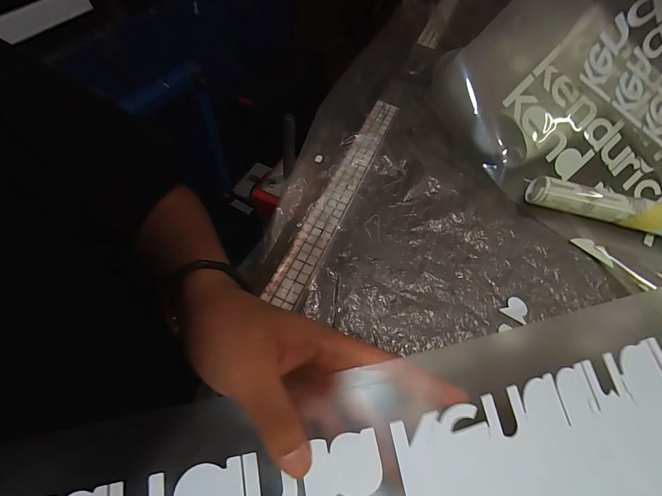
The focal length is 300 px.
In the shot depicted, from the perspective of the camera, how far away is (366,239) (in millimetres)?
295

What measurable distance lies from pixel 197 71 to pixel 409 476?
953mm

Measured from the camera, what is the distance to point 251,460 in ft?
0.54

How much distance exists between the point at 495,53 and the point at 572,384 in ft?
1.11

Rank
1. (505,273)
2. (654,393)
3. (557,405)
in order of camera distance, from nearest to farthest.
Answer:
(557,405) → (654,393) → (505,273)

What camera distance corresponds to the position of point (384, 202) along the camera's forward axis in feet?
1.04

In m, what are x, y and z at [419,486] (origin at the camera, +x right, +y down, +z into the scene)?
(0.047, 0.126, 0.159)

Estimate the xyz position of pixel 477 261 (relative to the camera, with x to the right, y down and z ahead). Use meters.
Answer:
(0.142, 0.013, 0.292)

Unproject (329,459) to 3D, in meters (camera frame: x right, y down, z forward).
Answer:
(-0.001, 0.115, 0.164)

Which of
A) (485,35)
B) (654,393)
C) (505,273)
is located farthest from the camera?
(485,35)

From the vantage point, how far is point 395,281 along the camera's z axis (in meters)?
0.27

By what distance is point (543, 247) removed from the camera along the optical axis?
308 mm

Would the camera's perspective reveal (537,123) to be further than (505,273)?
Yes

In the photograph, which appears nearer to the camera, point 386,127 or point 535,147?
point 535,147

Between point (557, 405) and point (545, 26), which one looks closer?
point (557, 405)

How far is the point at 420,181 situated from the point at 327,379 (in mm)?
241

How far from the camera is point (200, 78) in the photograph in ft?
2.62

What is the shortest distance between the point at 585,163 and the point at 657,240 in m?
0.11

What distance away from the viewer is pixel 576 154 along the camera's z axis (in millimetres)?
331

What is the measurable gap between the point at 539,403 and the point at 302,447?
5.80 inches

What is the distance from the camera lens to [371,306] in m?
0.26

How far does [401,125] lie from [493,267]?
0.20 m

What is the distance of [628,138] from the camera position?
0.33 m
